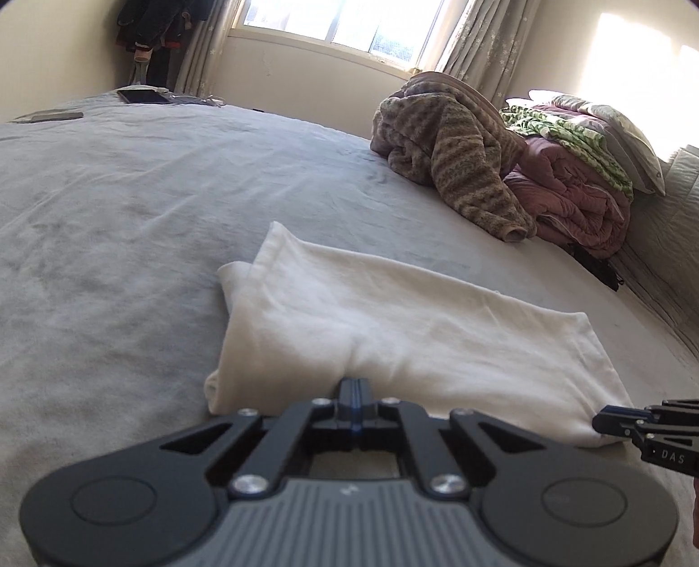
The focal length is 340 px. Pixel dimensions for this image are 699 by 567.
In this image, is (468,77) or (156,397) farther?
(468,77)

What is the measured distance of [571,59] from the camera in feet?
4.67

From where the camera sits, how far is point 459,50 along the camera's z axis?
1.82 m

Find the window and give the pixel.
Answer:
(339, 22)

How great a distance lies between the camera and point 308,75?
6.650ft

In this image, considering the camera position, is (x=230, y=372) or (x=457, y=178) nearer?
(x=230, y=372)

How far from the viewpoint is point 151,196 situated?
302 mm

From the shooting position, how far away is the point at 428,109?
731mm

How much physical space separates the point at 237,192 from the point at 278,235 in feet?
0.60

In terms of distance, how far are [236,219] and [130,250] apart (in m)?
0.12

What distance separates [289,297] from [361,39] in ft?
8.48

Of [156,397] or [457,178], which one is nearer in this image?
[156,397]

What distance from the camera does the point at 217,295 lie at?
0.705 feet

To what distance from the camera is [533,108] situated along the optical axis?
1.10 metres

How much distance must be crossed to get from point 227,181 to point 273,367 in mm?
334

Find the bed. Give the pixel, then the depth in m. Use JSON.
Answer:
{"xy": [127, 205], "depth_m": 0.273}

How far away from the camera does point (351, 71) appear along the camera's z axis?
6.707ft

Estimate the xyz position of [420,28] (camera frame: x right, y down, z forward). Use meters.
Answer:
(0.532, -1.950, 1.976)

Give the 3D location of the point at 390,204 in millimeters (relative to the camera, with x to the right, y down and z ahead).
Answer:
(69, -135, 558)
